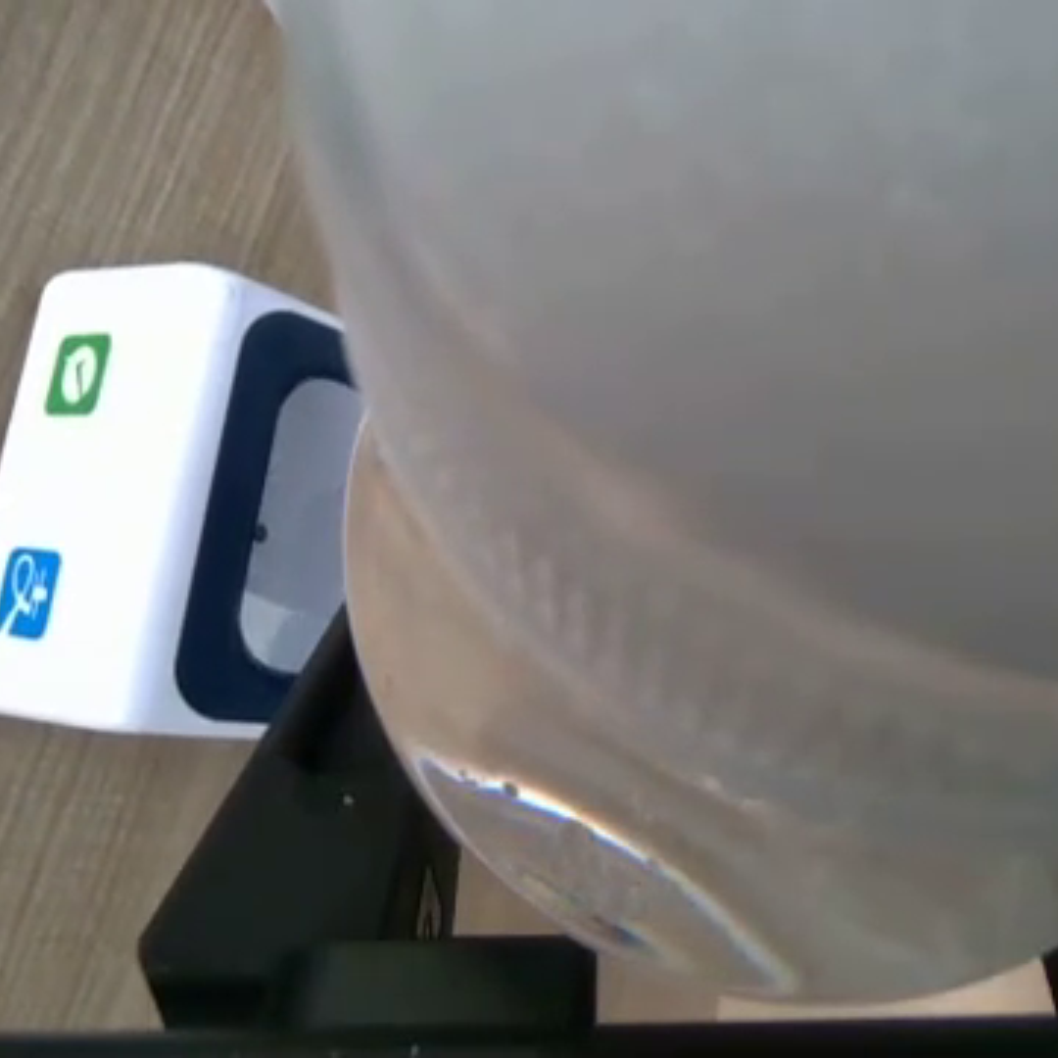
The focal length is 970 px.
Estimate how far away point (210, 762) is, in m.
0.239
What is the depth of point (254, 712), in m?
0.190
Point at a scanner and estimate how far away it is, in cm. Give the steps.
Pixel: (127, 501)
Opposite edges: (120, 734), (232, 274)
Size in the image = sqrt((232 - 120)^2 + (734 - 274)^2) = 473 px
Physical size ≈ 8.7 cm
Depth = focal length * physical size / size in the image = 970 * 8.7 / 473 = 17.8 cm
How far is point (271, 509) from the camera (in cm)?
18.7
